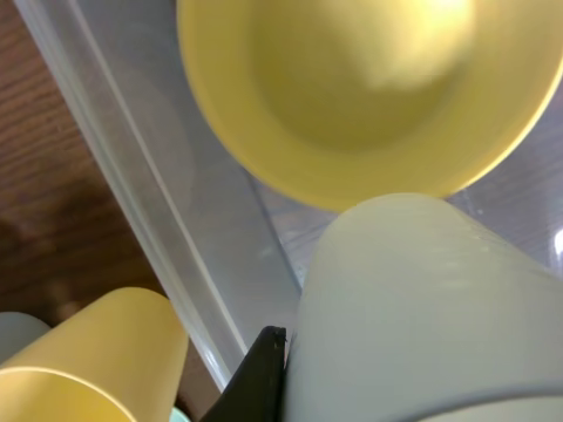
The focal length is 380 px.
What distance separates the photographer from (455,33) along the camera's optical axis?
14.5 centimetres

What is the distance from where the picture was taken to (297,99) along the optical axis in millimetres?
159

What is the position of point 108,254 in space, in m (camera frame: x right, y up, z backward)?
(-0.095, -0.024, -0.209)

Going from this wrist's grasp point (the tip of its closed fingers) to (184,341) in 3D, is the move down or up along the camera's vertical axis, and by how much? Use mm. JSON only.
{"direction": "down", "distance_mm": 37}

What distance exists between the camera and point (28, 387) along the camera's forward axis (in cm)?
16.8

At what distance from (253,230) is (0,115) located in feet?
0.46

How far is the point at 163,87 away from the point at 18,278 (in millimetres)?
139

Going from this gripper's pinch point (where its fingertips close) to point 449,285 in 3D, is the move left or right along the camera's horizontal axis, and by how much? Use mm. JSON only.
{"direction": "right", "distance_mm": 32}

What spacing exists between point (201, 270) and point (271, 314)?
0.05 metres

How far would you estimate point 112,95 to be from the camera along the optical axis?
0.610 feet

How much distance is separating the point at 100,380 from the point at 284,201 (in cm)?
11.1

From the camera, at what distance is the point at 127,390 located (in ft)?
0.46

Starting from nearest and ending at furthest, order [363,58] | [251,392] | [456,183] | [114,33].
[251,392] < [456,183] < [363,58] < [114,33]

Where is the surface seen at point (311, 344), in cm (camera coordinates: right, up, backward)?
(0.6, -2.6, -7.5)

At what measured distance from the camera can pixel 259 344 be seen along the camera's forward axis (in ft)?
0.27

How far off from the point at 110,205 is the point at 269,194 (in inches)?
3.32

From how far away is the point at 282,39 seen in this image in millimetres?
154

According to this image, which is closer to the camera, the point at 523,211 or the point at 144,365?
the point at 144,365

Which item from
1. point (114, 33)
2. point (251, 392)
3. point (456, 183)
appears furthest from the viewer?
point (114, 33)

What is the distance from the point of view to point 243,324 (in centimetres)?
21.7

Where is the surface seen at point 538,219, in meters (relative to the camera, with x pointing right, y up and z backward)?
(0.132, -0.005, -0.193)

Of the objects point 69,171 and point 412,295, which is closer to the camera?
point 412,295

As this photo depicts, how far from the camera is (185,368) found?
0.745 feet

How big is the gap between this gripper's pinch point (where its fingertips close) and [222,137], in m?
0.07

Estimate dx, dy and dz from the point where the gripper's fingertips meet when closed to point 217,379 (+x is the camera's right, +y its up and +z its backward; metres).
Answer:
(-0.038, -0.067, -0.132)

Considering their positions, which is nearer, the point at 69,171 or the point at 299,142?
the point at 299,142
